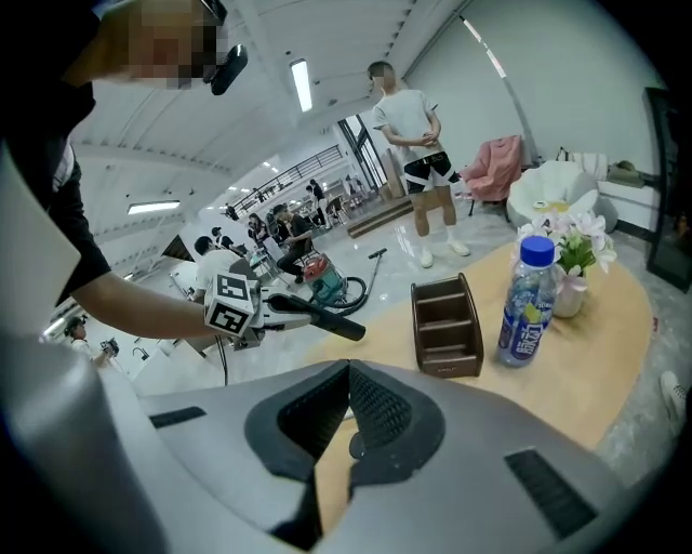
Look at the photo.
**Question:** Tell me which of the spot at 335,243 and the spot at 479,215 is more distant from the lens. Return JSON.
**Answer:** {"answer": "spot at 335,243"}

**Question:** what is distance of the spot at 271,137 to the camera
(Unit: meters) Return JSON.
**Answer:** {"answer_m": 2.57}

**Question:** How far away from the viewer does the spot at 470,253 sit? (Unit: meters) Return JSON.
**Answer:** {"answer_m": 1.20}

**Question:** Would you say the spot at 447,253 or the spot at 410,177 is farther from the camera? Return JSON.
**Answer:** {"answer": "spot at 447,253"}

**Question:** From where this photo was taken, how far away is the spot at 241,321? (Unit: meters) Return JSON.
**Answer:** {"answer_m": 0.23}

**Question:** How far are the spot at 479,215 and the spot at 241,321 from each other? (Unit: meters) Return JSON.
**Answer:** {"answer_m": 2.47}

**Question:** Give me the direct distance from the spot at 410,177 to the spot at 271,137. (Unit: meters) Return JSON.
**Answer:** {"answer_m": 3.28}

